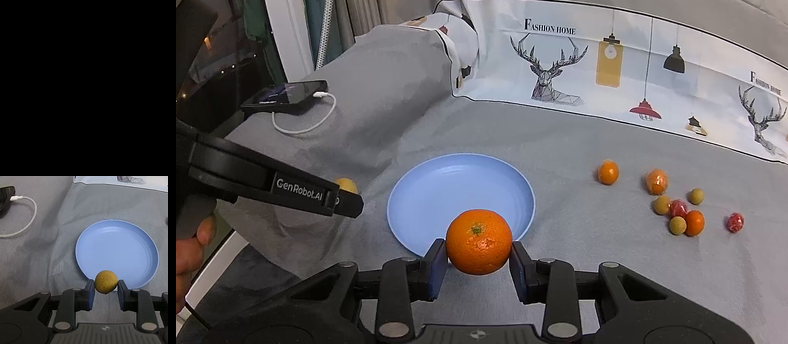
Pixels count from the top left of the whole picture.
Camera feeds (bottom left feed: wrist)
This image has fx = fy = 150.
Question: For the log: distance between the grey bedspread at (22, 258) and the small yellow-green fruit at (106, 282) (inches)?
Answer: 5.8 inches

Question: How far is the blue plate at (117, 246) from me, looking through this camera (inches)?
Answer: 14.3 inches

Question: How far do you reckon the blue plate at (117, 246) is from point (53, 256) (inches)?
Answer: 6.3 inches

